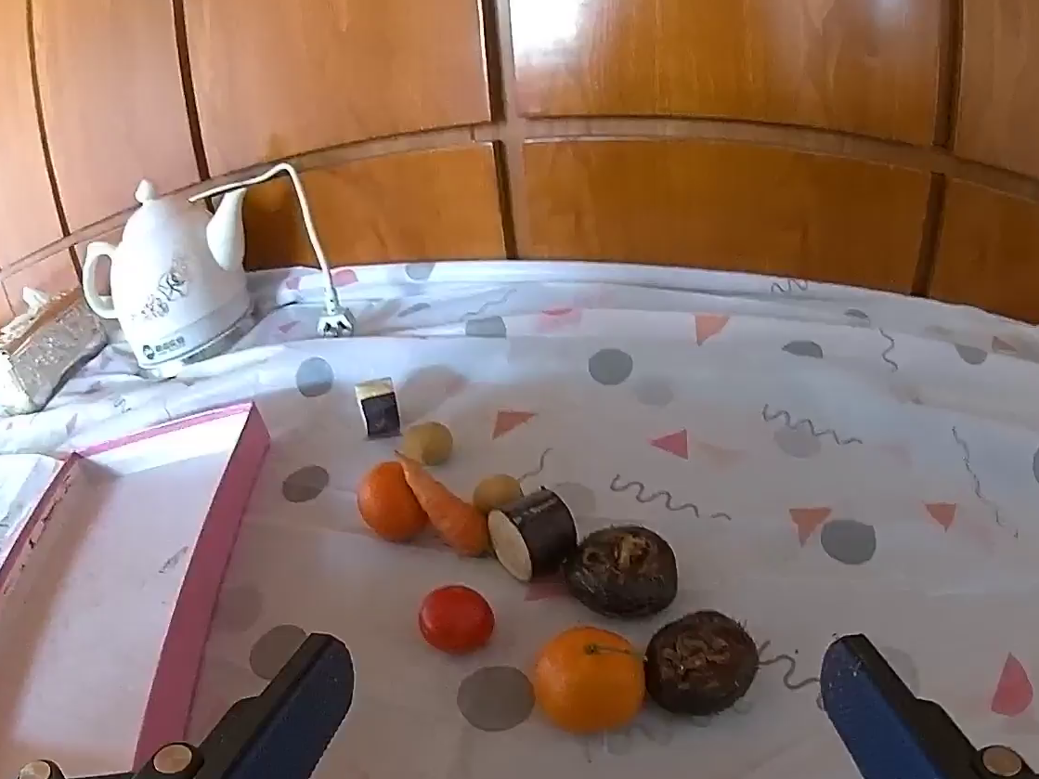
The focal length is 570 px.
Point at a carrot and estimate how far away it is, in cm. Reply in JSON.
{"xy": [461, 525], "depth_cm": 26.1}
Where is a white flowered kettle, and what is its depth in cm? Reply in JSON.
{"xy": [177, 295], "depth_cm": 42.3}
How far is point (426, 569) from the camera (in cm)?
26.4
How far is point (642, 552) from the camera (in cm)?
24.1
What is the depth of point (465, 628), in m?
0.220
